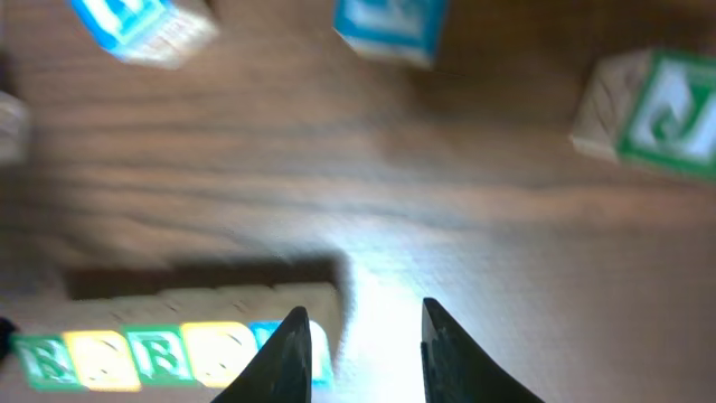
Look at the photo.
| depth reading for the spot at 219,305 | 163 mm |
| distance camera to the spot at 698,357 | 153 mm |
| distance camera to the spot at 74,265 | 190 mm |
| the spot at 74,265 → the spot at 698,357 length | 298 mm |
| the spot at 578,100 depth value | 135 mm |
| Euclidean distance the spot at 223,365 to the spot at 578,100 | 177 mm |
